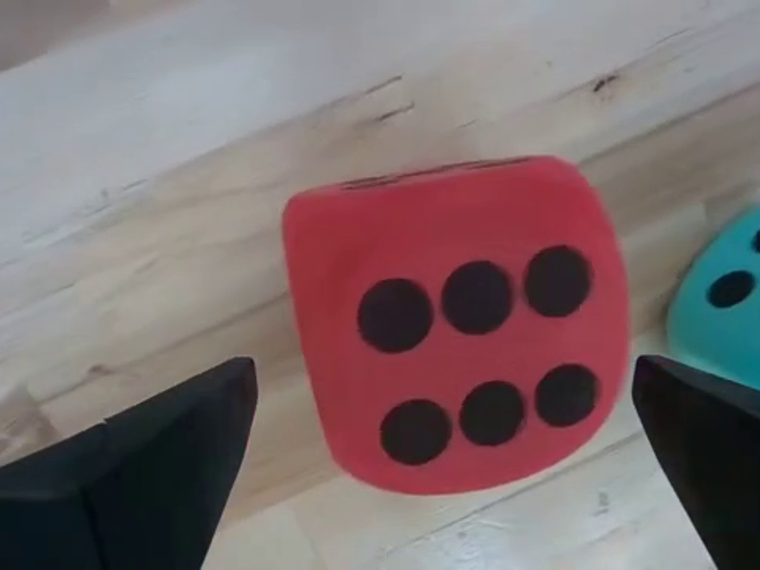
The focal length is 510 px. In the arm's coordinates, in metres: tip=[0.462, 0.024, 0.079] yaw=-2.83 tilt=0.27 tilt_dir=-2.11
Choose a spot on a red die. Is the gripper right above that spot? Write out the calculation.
Red die: at (453, 323)
Spot straight below the gripper: (445, 371)
Offset right in the picture ≈ 0.001 m
Offset up in the picture ≈ 0.011 m
Picture right, in the arm's axes = (cos(yaw), sin(yaw)) = (cos(-2.83), sin(-2.83)) = (-0.952, -0.307)
Picture up, in the arm's axes = (-sin(yaw), cos(yaw)) = (0.307, -0.952)
Move = offset right × picture right + offset up × picture up = 0.001 × (-0.952, -0.307) + 0.011 × (0.307, -0.952) = (0.002, -0.011) m
Goal = tip + move = (0.462, 0.024) + (0.002, -0.011) = (0.464, 0.013) m
Distance to move = √(0.002² + (-0.011)²) = 0.011 m
Lined up (within 0.02 m)? 0.011 < 0.02, so yes
